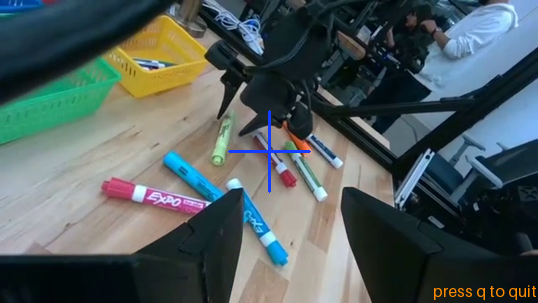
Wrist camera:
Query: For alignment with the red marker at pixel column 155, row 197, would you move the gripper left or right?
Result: Left.
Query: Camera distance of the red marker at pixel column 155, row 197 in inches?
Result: 11.0 in.
